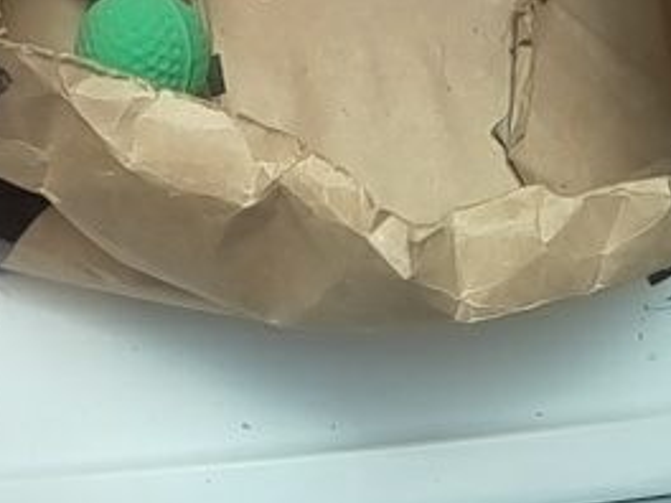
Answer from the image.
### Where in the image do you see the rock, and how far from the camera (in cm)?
I can't see the rock here.

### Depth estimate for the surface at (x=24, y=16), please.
Around 29.0 cm

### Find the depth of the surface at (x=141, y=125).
Around 18.6 cm

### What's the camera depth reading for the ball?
Around 24.9 cm

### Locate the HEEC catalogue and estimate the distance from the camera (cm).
I can't find the HEEC catalogue in this picture.

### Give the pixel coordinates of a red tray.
There isn't a red tray in this view.

